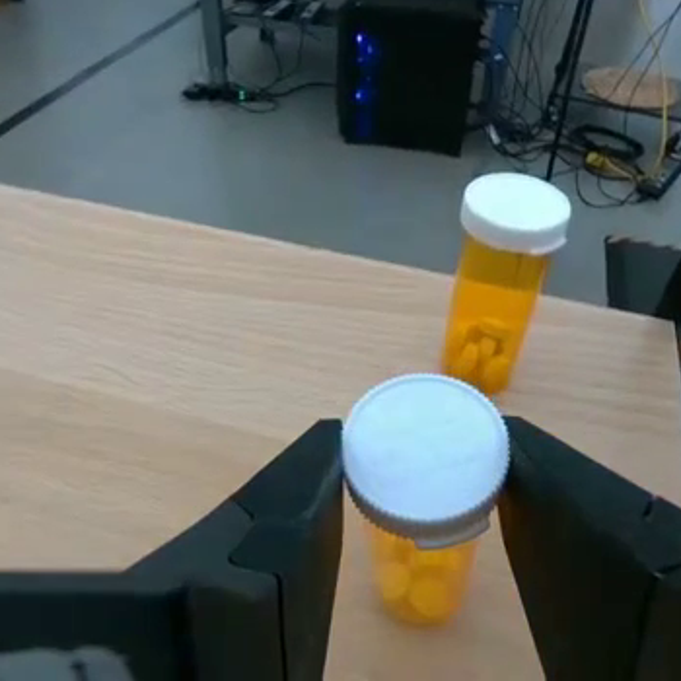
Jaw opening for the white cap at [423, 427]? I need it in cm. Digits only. 2.5
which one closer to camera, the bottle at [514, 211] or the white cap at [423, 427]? white cap
